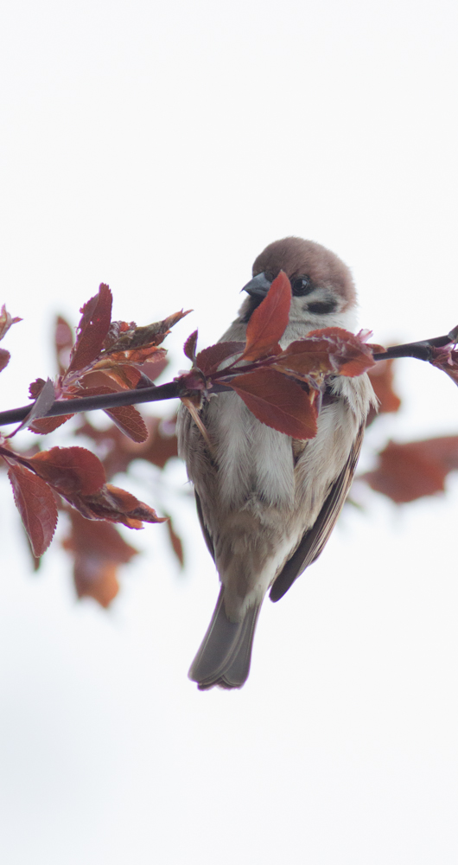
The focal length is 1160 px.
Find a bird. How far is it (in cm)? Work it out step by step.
Position in the image: (270, 465)
Opposite edges: (222, 687), (319, 244)
Size in the image = √((319 - 222)² + (687 - 244)²) = 453 px
Real size ≈ 13.0 cm
Distance = focal length · real size / size in the image = 1160 · 13.0 / 453 = 33.3 cm
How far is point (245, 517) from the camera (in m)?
0.326
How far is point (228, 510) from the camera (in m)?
0.327
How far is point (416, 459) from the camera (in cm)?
33.0
